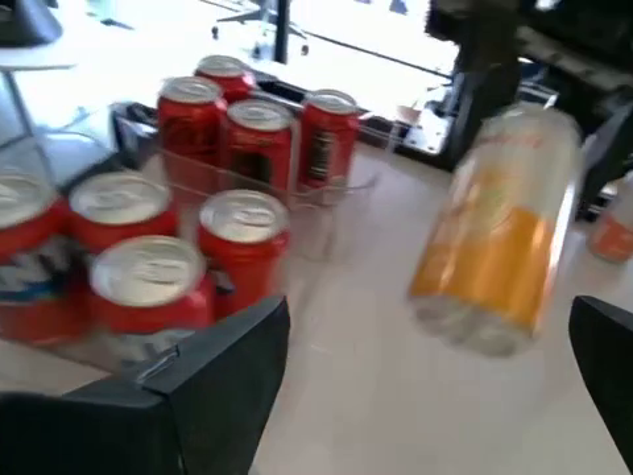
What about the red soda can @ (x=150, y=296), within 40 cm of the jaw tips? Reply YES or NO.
YES
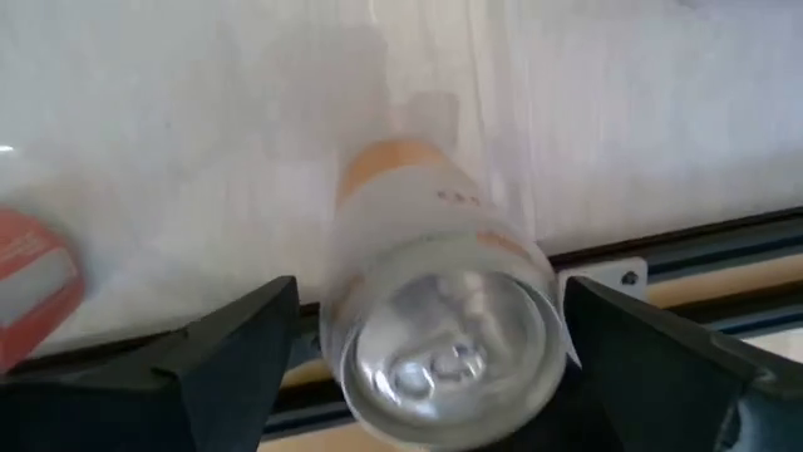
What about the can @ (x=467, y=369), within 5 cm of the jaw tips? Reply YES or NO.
YES
